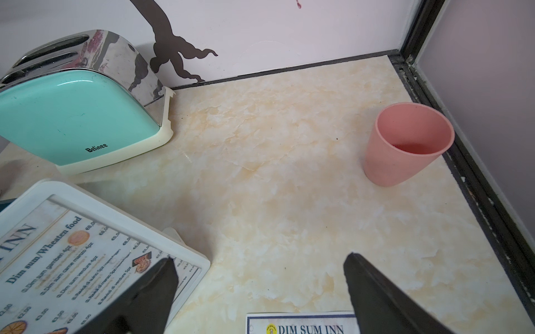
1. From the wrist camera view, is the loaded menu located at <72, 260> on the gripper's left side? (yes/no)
yes
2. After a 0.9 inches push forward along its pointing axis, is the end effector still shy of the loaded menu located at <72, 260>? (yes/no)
yes
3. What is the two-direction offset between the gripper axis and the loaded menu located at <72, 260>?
left by 6.5 inches; down by 2.3 inches
